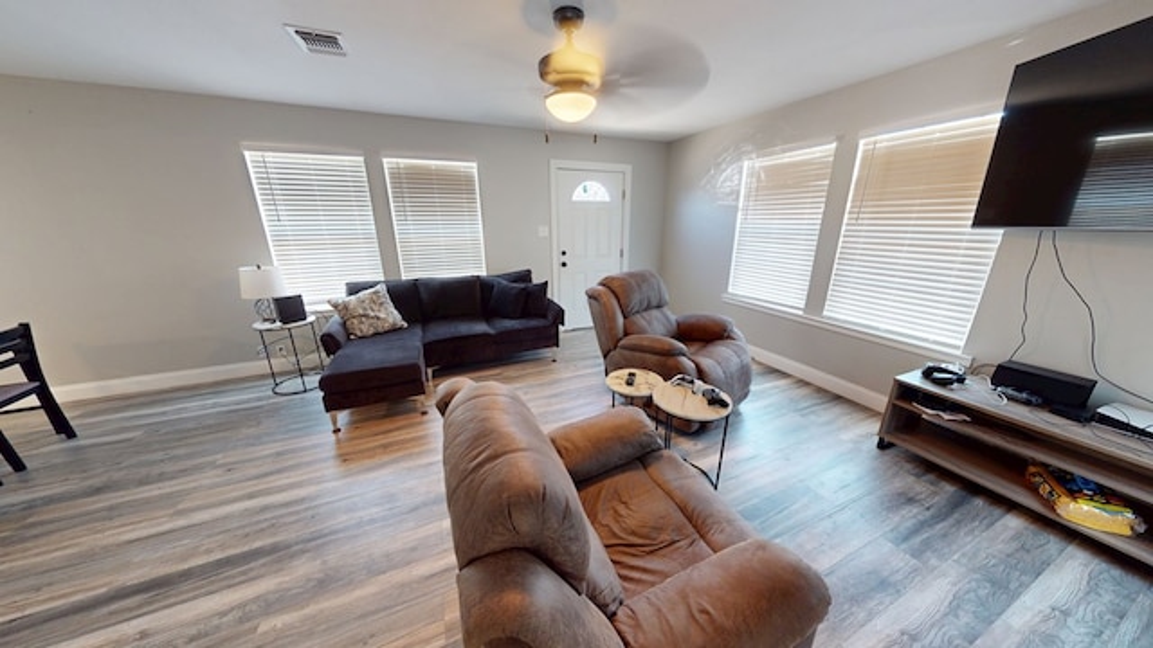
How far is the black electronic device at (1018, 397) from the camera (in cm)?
184.3
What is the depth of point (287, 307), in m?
2.992
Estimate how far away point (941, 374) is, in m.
2.045
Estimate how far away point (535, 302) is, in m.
3.691
